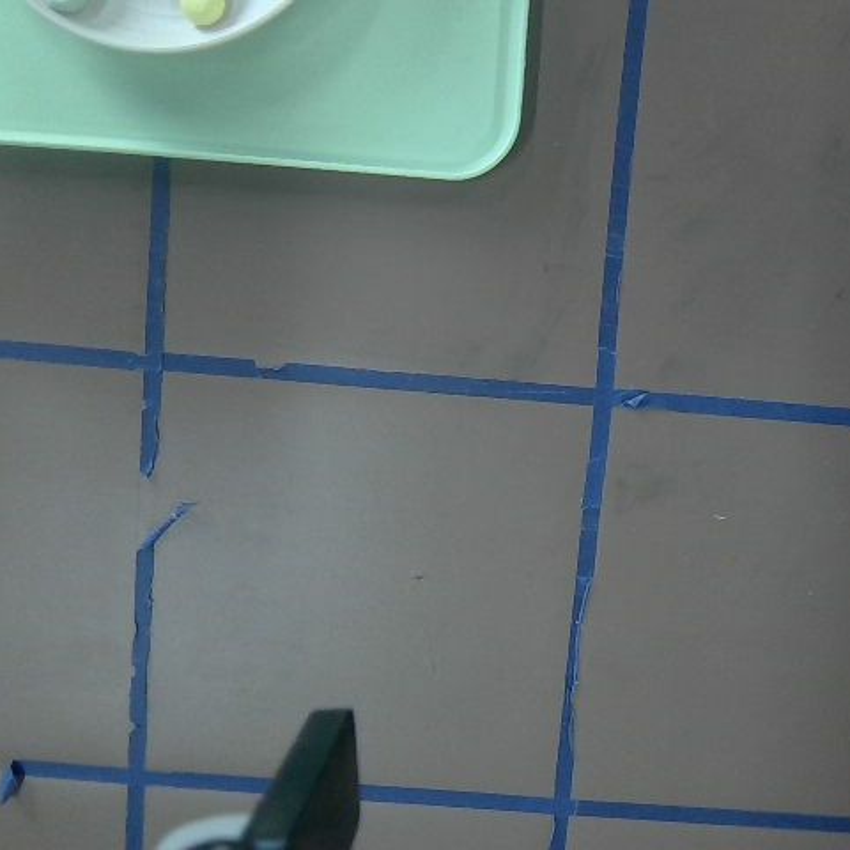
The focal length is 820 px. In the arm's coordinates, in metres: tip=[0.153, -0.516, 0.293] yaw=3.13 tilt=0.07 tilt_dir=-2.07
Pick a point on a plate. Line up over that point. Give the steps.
Plate: pixel (130, 25)
Spot straight below the gripper: (550, 509)
Offset right in the picture ≈ -0.209 m
Offset up in the picture ≈ 0.257 m
Picture right, in the arm's axes = (cos(yaw), sin(yaw)) = (cos(3.13), sin(3.13)) = (-1.000, 0.012)
Picture up, in the arm's axes = (-sin(yaw), cos(yaw)) = (-0.012, -1.000)
Move = offset right · picture right + offset up · picture up = -0.209 · (-1.000, 0.012) + 0.257 · (-0.012, -1.000) = (0.206, -0.260) m
New position = tip + move = (0.153, -0.516) + (0.206, -0.260) = (0.359, -0.776) m
Length of the move = √(0.206² + (-0.260)²) = 0.332 m
Already lined up (within 0.02 m)? 0.332 ≥ 0.02, so no
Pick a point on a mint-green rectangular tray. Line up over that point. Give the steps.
Mint-green rectangular tray: pixel (385, 87)
Spot straight below the gripper: (550, 509)
Offset right in the picture ≈ -0.081 m
Offset up in the picture ≈ 0.224 m
Picture right, in the arm's axes = (cos(yaw), sin(yaw)) = (cos(3.13), sin(3.13)) = (-1.000, 0.012)
Picture up, in the arm's axes = (-sin(yaw), cos(yaw)) = (-0.012, -1.000)
Move = offset right · picture right + offset up · picture up = -0.081 · (-1.000, 0.012) + 0.224 · (-0.012, -1.000) = (0.078, -0.225) m
New position = tip + move = (0.153, -0.516) + (0.078, -0.225) = (0.231, -0.741) m
Length of the move = √(0.078² + (-0.225)²) = 0.238 m
Already lined up (within 0.02 m)? 0.238 ≥ 0.02, so no
